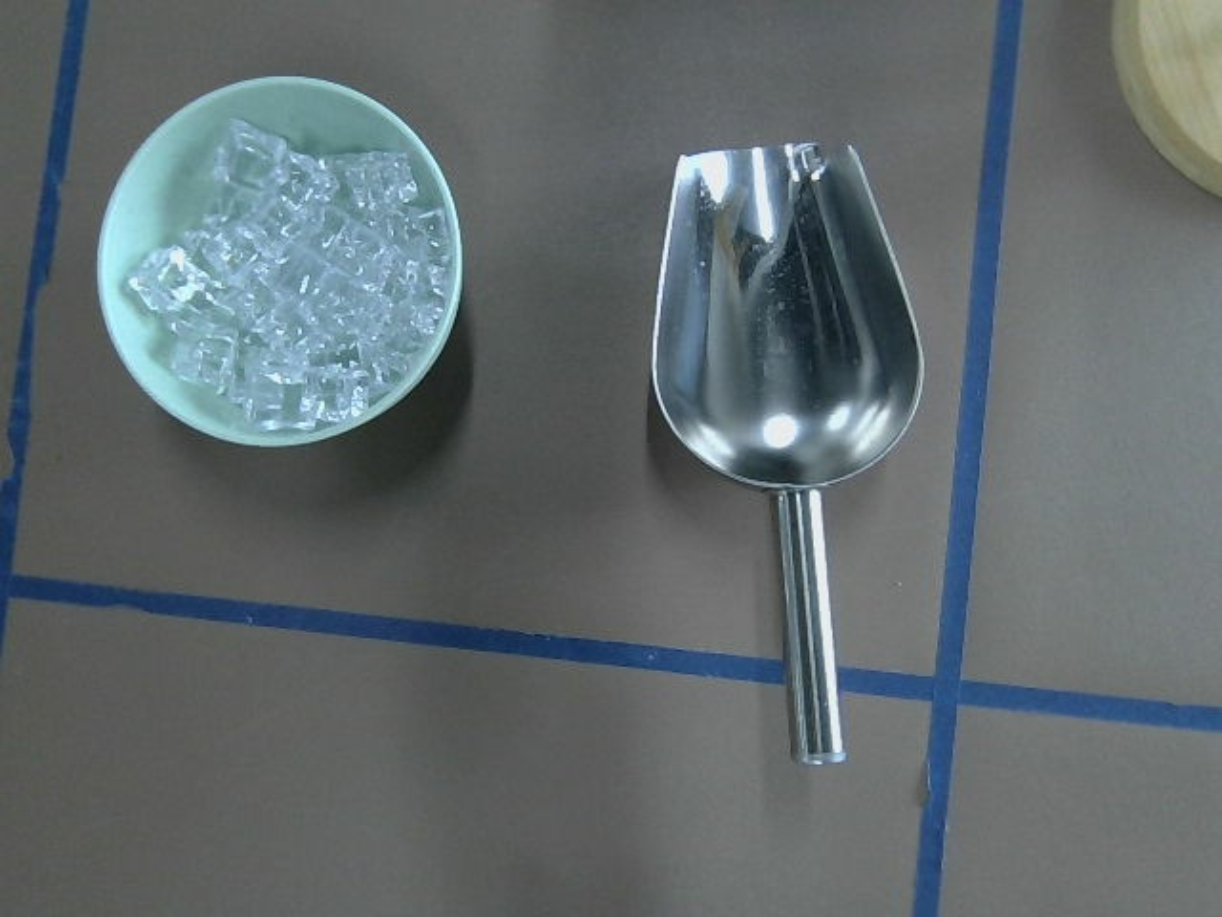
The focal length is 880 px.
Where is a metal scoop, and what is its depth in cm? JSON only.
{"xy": [787, 348], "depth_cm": 34.1}
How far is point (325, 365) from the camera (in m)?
0.334
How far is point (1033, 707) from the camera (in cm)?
35.4
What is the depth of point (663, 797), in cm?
36.0
